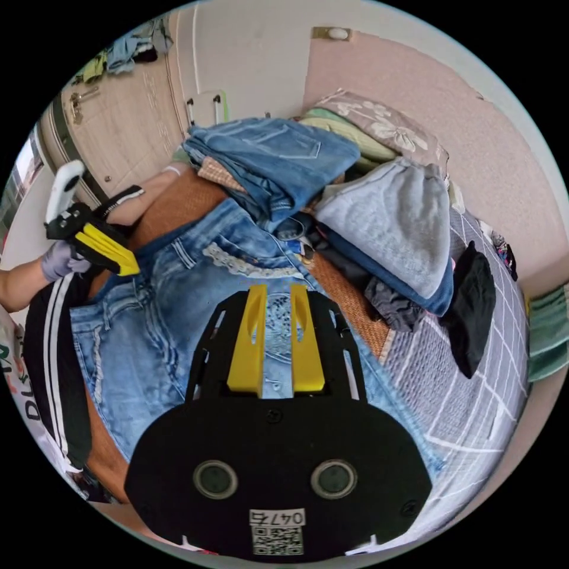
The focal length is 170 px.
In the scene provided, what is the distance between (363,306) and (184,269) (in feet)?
1.145

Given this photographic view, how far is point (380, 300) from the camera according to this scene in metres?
0.264

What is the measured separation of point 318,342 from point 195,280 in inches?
10.57

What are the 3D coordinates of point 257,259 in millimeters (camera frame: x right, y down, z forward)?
(-51, -52, 292)

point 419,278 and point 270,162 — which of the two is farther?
point 270,162

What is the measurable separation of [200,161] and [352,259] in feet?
1.503

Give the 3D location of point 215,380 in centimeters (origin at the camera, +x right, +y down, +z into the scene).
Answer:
(-2.9, 3.8, 5.9)

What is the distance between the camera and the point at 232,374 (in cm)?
6.2

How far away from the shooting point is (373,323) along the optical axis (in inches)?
11.17

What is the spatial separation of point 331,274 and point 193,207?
1.211ft

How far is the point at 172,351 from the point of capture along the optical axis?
235mm

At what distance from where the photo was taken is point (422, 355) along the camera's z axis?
260 mm

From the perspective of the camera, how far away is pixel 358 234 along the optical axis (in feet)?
0.751

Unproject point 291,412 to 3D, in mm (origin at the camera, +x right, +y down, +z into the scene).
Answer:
(2, 41, 45)

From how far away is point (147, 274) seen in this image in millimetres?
271

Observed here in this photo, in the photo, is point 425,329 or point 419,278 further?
point 425,329

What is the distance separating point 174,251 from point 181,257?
2.2cm

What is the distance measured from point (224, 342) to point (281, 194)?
0.901 feet

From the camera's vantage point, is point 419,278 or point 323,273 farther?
point 323,273

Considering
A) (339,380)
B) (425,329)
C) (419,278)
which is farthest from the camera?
(425,329)

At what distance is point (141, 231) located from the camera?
1.086ft

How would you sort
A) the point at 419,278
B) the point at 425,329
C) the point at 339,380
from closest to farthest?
the point at 339,380 → the point at 419,278 → the point at 425,329

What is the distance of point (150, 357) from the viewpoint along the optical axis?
227 mm
